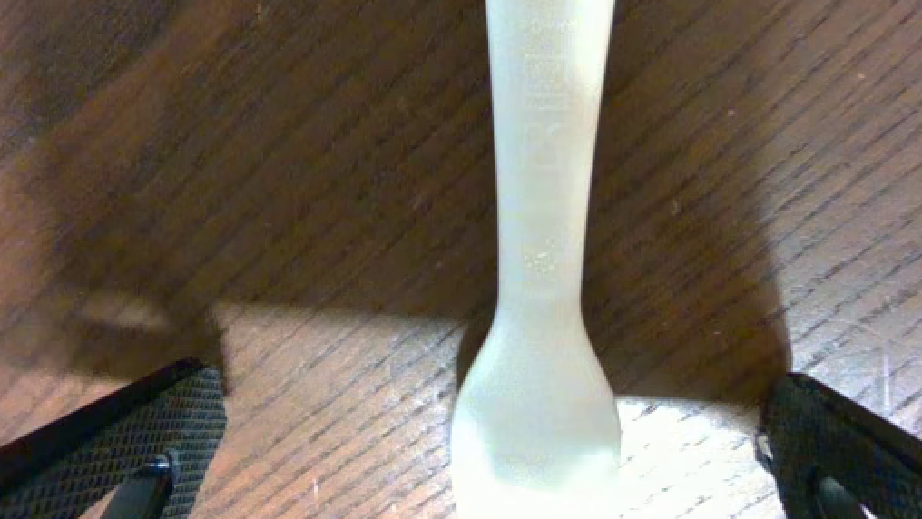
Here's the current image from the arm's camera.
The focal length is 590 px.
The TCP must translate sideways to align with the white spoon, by 0.007 m right.
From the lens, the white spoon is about 0.086 m away.
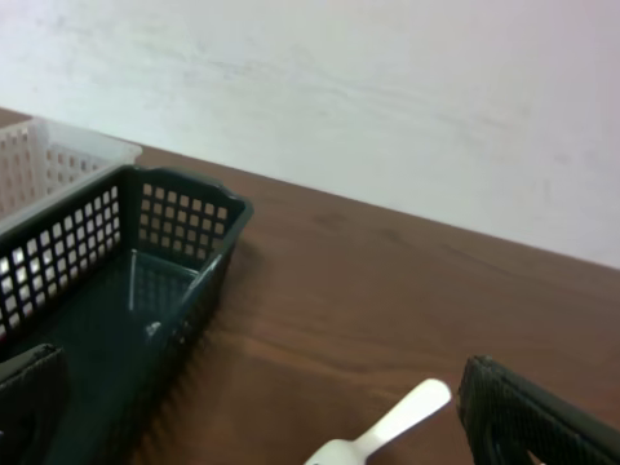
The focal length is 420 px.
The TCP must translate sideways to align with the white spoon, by 0.130 m right.
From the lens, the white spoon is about 0.326 m away.
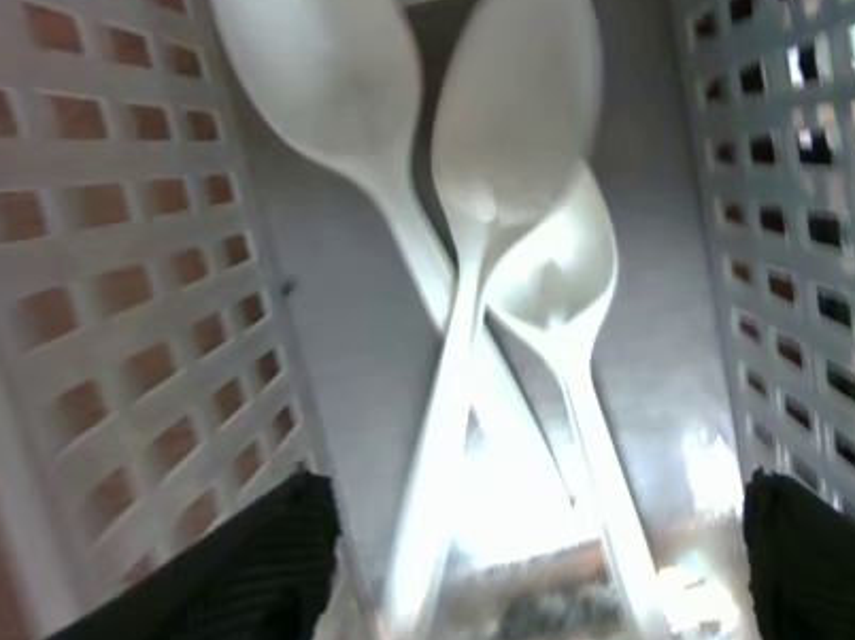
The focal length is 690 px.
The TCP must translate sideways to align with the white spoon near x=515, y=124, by 0.003 m left.
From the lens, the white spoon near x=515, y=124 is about 0.152 m away.
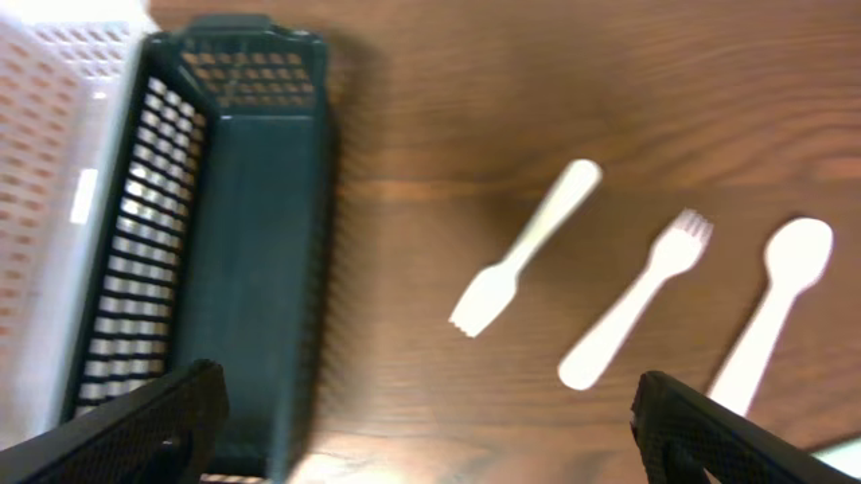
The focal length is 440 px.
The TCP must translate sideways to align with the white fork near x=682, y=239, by 0.188 m right.
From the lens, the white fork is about 0.321 m away.
